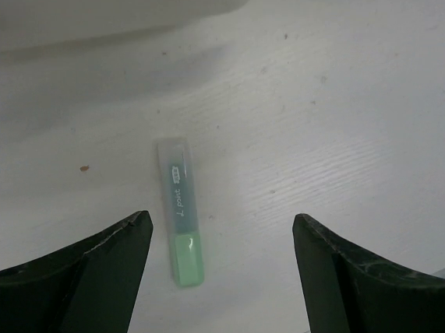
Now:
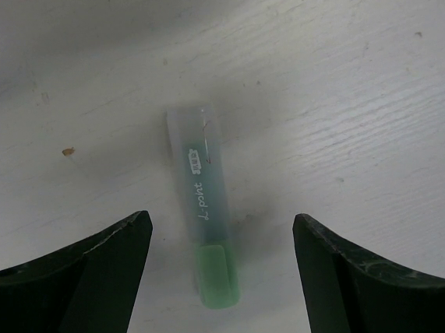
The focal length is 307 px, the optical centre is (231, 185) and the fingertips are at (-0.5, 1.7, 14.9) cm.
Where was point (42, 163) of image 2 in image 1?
[63, 176]
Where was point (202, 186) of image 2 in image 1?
[180, 191]
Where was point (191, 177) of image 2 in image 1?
[172, 185]
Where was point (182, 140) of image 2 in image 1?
[168, 160]
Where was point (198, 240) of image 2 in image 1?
[175, 231]
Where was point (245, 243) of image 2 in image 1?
[208, 237]
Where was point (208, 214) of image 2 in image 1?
[183, 212]
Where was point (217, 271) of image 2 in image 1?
[188, 255]
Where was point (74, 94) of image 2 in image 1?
[94, 129]
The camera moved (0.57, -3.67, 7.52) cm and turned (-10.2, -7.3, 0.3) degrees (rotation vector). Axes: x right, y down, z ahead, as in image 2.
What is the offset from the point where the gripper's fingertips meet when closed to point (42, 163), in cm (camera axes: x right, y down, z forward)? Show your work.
Match in image 1: (63, 176)
Lens distortion: small
Corrected for the turn = (63, 176) rotated by (10.2, 7.3, -0.3) degrees = (108, 123)
Shift in x = 108 - 42 = 66 px
Pixels from centre = 108 - 231 = -123 px
Depth = (focal length * move right - pixels from centre * move ahead) / shift = (307 * 0.57 - (-123) * 7.52) / 66 = (174.99 - (-924.96)) / 66 = 1099.95 / 66 = 16.7 cm
Right of the camera = (x - centre x) * depth / focal length = (42 - 231) * 16.7 / 307 = -10.3 cm
Down from the camera = (y - centre y) * depth / focal length = (163 - 185) * 16.7 / 307 = -1.2 cm
From the fingertips = (right, down, depth) - fingertips = (-10.3, -1.2, 16.7) - (-0.5, 1.7, 14.9) = (-9.8, -2.9, 1.8) cm
If I closed now, would that point be between the fingertips? no
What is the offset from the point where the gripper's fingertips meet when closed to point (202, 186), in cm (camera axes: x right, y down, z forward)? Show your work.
Match in image 1: (180, 191)
Lens distortion: small
Corrected for the turn = (180, 191) rotated by (10.2, 7.3, -0.3) degrees = (219, 136)
Shift in y = 136 - 186 = -50 px
Pixels from centre = 136 - 185 = -49 px
Depth = (focal length * move down - pixels from centre * move ahead) / shift = (307 * (-3.67) - (-49) * 7.52) / (-50) = (-1126.69 - (-368.48)) / (-50) = -758.21 / (-50) = 15.2 cm
Right of the camera = (x - centre x) * depth / focal length = (202 - 231) * 15.2 / 307 = -1.4 cm
Down from the camera = (y - centre y) * depth / focal length = (186 - 185) * 15.2 / 307 = 0.0 cm
From the fingertips = (right, down, depth) - fingertips = (-1.4, 0.0, 15.2) - (-0.5, 1.7, 14.9) = (-0.9, -1.7, 0.3) cm
If I closed now, would that point be between the fingertips? maybe
